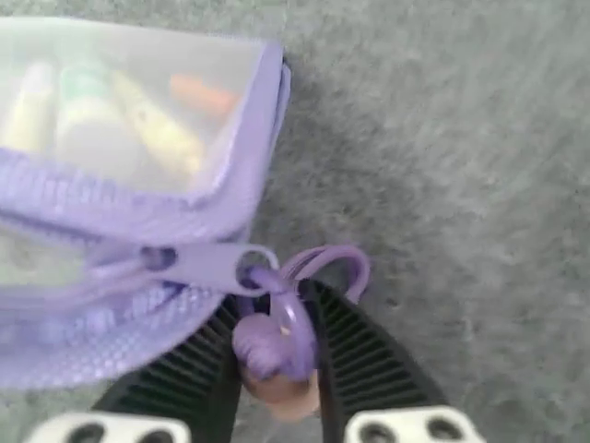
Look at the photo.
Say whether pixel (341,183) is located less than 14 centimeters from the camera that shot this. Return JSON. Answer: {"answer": false}
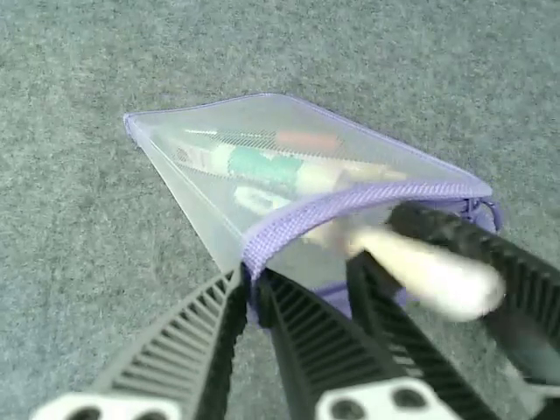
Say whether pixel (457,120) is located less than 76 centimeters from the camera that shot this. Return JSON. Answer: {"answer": true}
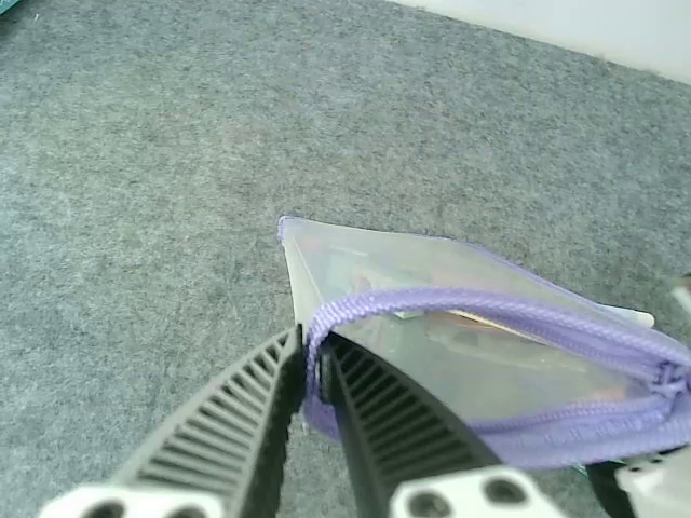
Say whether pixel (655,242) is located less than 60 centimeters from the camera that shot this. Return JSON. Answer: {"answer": true}
